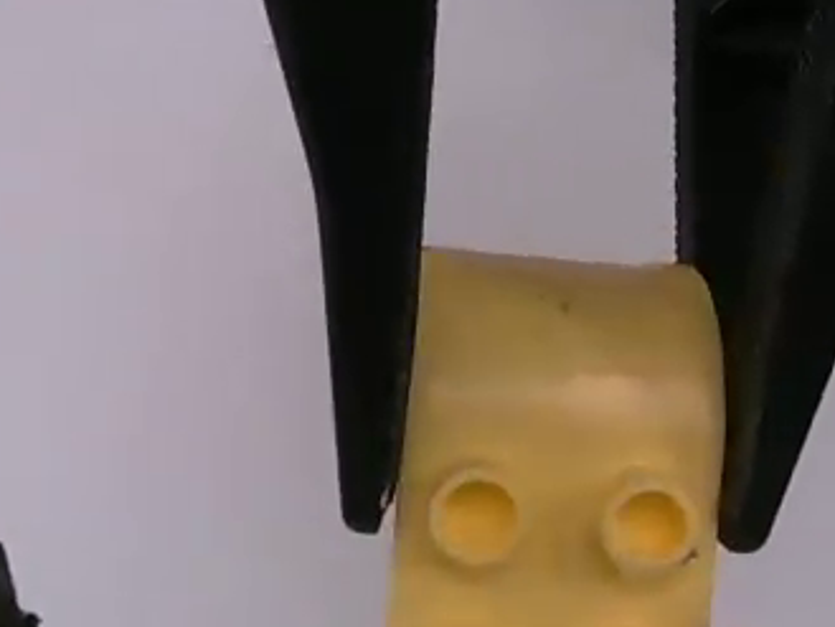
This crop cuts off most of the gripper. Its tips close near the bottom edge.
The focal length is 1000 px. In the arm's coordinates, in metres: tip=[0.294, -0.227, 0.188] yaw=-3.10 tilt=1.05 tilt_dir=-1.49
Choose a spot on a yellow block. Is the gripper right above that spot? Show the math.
Yellow block: pixel (562, 491)
Spot straight below the gripper: (473, 602)
Error right in the picture ≈ 0.008 m
Error up in the picture ≈ 0.009 m
Picture right, in the arm's axes = (cos(yaw), sin(yaw)) = (cos(-3.10), sin(-3.10)) = (-0.999, -0.042)
Picture up, in the arm's axes = (-sin(yaw), cos(yaw)) = (0.042, -0.999)
Move = error right × picture right + error up × picture up = 0.008 × (-0.999, -0.042) + 0.009 × (0.042, -0.999) = (-0.008, -0.009) m
New position = tip + move = (0.294, -0.227) + (-0.008, -0.009) = (0.286, -0.236) m
Length of the move = √((-0.008)² + (-0.009)²) = 0.012 m
Lined up (within 0.02 m)? 0.012 < 0.02, so yes
